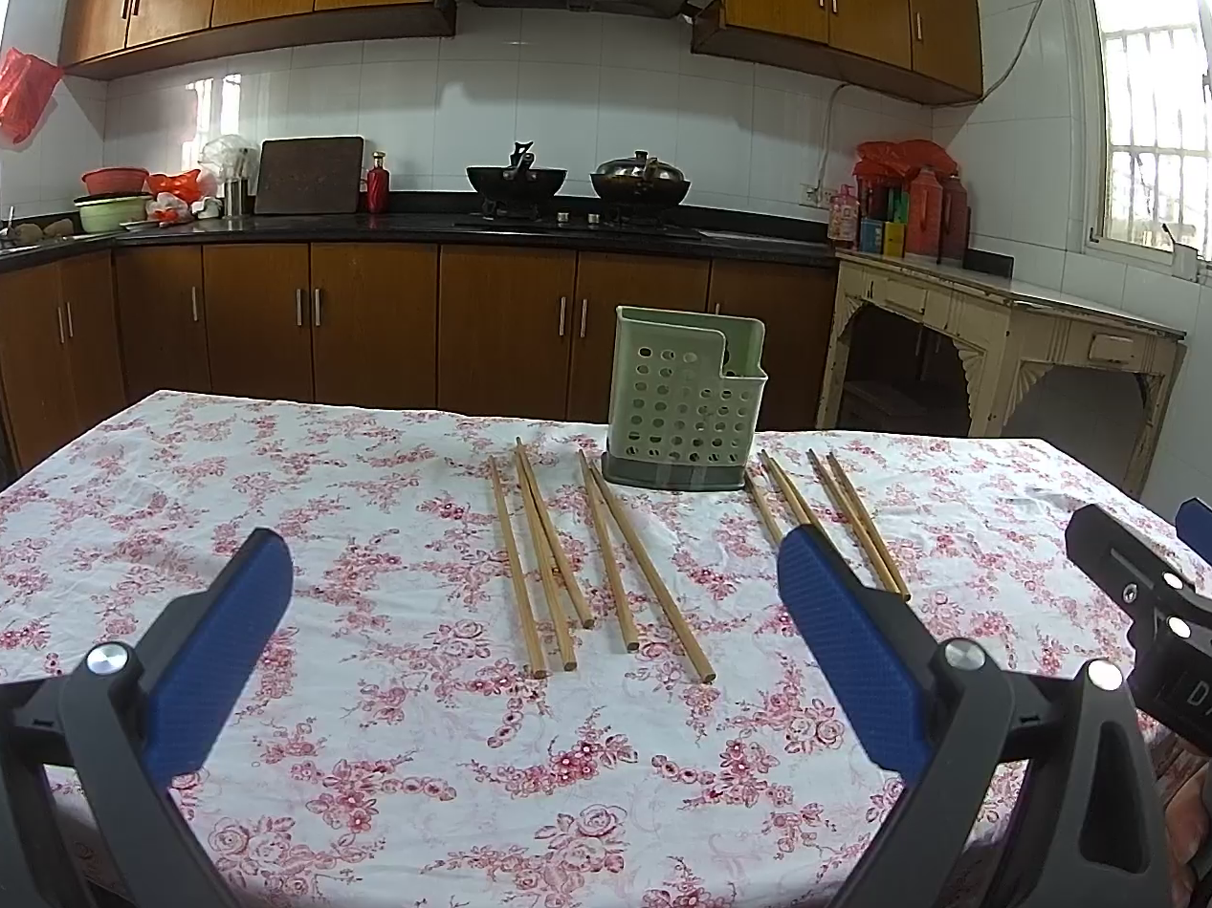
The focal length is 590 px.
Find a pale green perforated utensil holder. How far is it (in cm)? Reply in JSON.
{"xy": [685, 397], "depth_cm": 46.3}
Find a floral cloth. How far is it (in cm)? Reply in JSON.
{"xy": [414, 810], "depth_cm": 18.8}
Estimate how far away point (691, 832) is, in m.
0.181
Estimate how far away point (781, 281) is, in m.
1.571
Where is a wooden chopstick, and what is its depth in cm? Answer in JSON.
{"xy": [516, 565], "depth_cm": 36.8}
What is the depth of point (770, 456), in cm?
54.9
